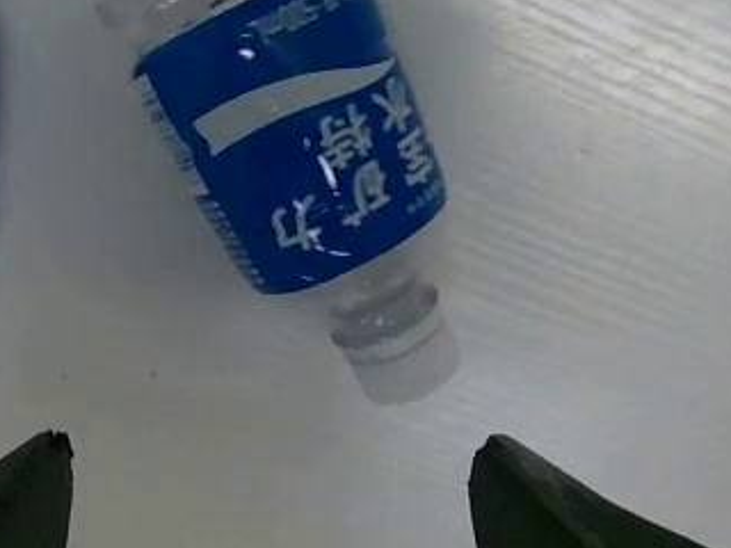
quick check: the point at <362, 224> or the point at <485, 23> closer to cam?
the point at <362, 224>
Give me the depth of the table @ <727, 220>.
27.3 cm
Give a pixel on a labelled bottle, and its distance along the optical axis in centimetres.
<293, 151>, 20.7 cm
